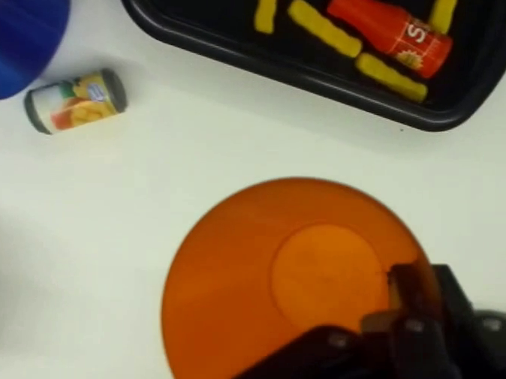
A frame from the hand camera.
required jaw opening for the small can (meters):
0.027
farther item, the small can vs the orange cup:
small can
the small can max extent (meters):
0.058
